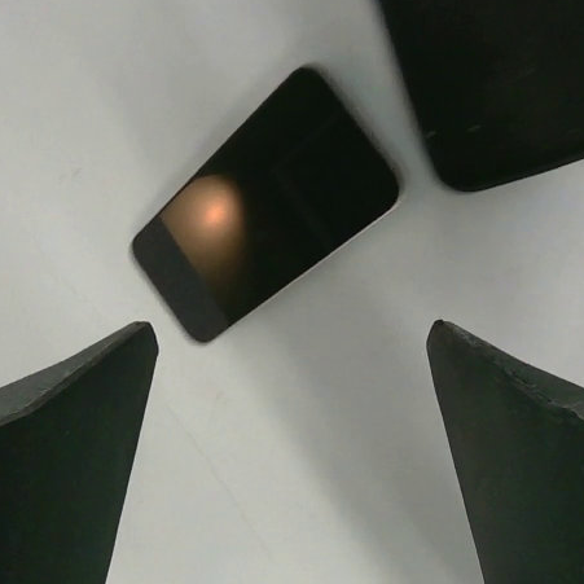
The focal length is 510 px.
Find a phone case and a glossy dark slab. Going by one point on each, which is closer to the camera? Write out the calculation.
Phone case: pixel (517, 65), depth ≈ 17.9 cm
Glossy dark slab: pixel (268, 201), depth ≈ 23.6 cm
Depths: 17.9 < 23.6
Closer: phone case
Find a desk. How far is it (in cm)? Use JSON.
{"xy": [4, 118], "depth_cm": 30.3}
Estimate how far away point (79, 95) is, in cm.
27.4
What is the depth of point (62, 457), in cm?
9.3
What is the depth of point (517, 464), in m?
0.092
